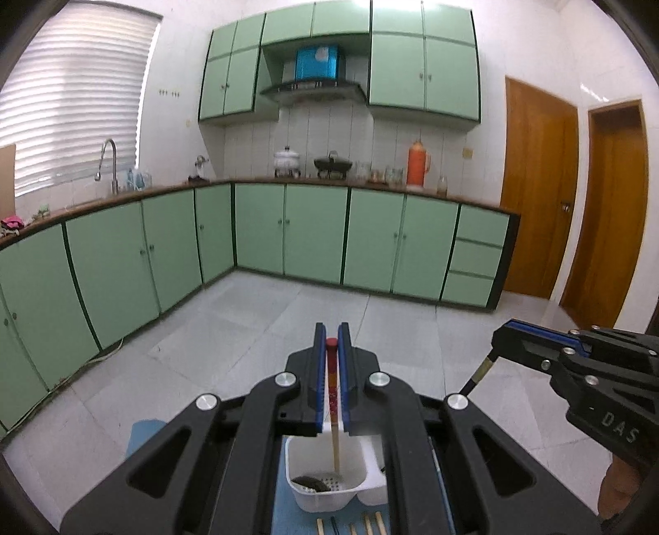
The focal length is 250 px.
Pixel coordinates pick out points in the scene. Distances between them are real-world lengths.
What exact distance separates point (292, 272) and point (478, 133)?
195.1 cm

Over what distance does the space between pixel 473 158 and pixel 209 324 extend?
231.2 centimetres

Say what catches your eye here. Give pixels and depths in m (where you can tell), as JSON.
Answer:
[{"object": "flask", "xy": [418, 163], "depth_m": 1.474}, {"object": "box", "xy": [316, 62], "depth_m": 1.514}, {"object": "wall tiles", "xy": [363, 136], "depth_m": 1.934}, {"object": "holder", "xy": [330, 473]}, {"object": "doors", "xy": [540, 189], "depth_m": 1.623}, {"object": "floor", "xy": [255, 321], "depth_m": 1.430}]

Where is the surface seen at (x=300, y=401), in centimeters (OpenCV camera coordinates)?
(-1.0, 4.2, 7.2)

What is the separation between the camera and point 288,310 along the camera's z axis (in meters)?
1.568

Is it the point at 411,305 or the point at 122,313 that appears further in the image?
the point at 411,305

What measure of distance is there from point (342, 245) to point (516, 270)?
170.1cm

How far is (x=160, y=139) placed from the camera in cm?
148.1

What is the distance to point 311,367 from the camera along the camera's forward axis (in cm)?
8.6

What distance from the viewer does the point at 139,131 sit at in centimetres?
125.3

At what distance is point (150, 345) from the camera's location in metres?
1.076

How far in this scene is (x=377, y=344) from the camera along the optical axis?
51.63 inches

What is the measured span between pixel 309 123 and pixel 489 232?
1.738 m

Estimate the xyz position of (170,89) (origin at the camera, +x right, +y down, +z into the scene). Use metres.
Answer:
(-1.321, -1.488, 1.360)

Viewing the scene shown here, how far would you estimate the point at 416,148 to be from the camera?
1452 millimetres

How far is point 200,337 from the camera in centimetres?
122.1

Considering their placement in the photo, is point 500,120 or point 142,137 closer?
point 142,137

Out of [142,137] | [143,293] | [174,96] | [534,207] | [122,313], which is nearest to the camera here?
[122,313]
